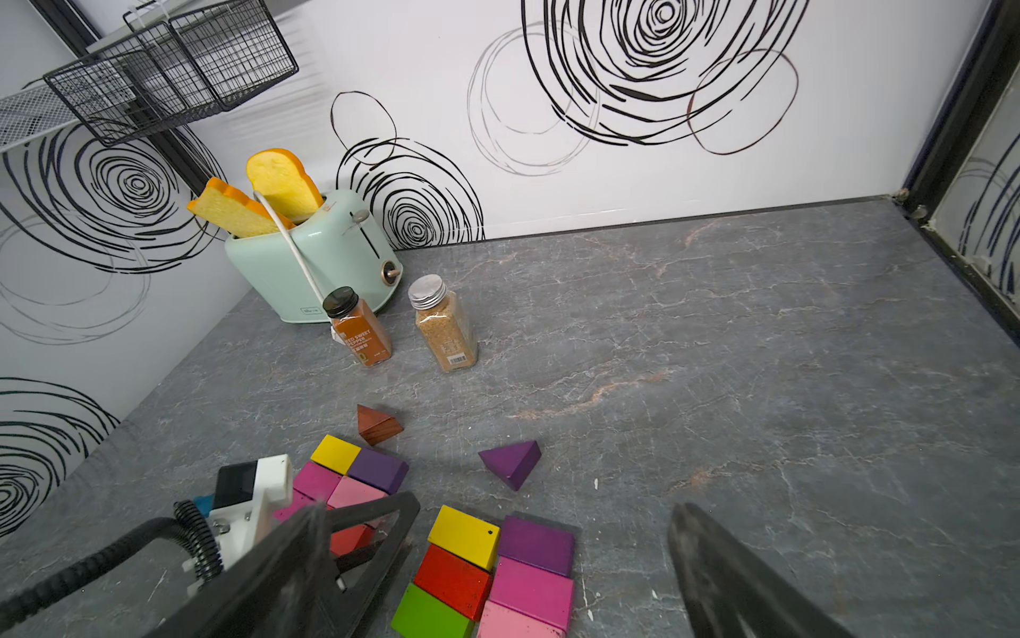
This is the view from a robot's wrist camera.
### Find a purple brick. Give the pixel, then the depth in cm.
<537, 544>, 29 centimeters

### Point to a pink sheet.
pink sheet not found

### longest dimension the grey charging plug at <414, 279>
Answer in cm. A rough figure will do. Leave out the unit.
grey charging plug not found

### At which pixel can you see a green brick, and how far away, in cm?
<430, 616>, 28 centimeters

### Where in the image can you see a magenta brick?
<530, 590>

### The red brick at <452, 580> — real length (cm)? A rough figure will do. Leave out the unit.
6

